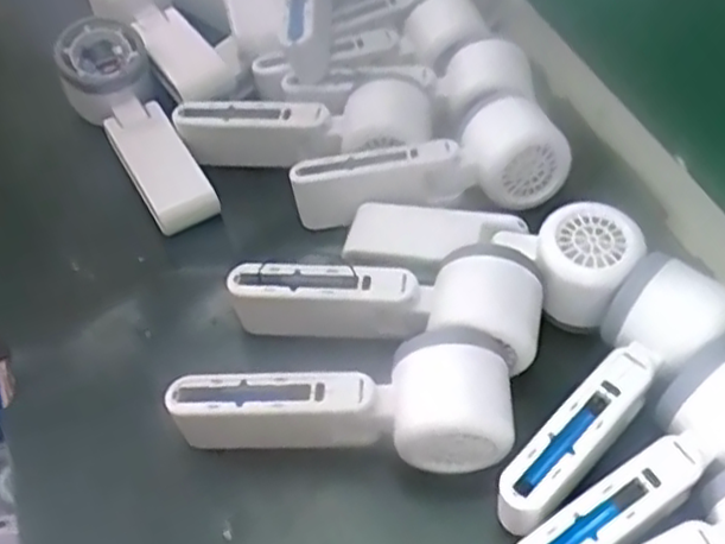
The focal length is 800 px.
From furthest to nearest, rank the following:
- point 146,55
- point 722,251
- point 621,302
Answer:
point 146,55
point 722,251
point 621,302

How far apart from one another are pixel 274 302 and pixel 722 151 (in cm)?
107.1

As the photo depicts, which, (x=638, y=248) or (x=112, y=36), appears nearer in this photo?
(x=638, y=248)

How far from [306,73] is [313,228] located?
0.11 metres

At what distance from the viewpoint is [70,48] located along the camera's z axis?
20.15 inches

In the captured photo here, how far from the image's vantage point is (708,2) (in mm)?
1165

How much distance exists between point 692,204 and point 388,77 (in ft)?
0.68

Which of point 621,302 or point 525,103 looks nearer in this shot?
point 621,302

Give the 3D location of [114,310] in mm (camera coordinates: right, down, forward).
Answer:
(-146, 23, 480)

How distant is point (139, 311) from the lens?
1.568 feet

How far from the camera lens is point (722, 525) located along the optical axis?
34.7 cm

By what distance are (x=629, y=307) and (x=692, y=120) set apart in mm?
975

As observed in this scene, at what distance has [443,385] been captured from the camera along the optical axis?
1.209 ft

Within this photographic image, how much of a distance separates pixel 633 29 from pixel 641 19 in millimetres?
17

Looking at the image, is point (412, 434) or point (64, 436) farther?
point (64, 436)

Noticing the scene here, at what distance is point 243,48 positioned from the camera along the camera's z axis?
55.0 centimetres

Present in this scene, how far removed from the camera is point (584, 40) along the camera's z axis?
3.848ft

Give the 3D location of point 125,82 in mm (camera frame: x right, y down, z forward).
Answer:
(-153, -122, 527)

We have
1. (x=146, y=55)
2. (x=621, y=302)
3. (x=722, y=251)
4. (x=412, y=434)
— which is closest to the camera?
(x=412, y=434)

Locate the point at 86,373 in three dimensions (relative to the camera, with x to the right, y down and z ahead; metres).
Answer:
(-0.148, 0.055, 0.438)

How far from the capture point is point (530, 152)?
1.542ft

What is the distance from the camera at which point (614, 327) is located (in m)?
0.41

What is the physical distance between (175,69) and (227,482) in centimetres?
28.8
